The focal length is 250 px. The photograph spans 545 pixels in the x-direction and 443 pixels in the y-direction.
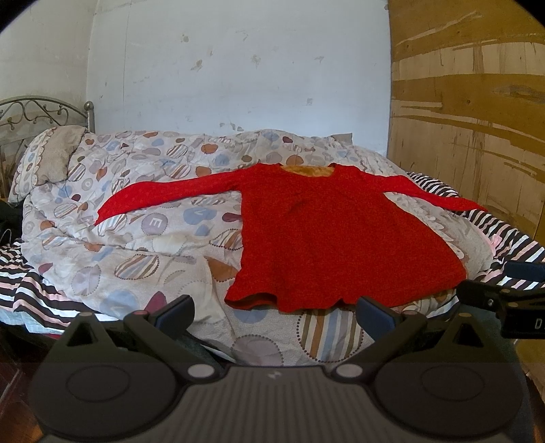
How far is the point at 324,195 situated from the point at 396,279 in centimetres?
30.0

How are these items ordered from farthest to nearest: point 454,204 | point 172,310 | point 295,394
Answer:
point 454,204 → point 172,310 → point 295,394

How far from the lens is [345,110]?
62.05 inches

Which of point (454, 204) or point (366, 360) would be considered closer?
point (366, 360)

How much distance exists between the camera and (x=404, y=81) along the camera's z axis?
1.295 metres

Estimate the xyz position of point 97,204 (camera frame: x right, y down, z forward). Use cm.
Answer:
(-52.4, -9.3, 60.8)

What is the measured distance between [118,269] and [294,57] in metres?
1.693

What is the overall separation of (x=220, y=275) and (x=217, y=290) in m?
0.026

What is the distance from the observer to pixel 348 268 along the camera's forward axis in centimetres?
33.5

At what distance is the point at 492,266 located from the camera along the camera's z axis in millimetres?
367

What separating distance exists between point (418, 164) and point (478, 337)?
1.552m

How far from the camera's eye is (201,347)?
28.8cm

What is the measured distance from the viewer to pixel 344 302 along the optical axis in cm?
31.3

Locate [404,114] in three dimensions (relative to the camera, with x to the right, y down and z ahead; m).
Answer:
(0.848, -0.802, 1.374)

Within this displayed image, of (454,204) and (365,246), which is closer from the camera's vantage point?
(365,246)

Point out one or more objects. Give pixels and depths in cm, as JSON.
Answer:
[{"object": "patterned quilt", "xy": [143, 239], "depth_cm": 43.4}]

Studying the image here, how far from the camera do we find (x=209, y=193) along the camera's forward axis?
621 mm

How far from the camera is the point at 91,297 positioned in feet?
1.000
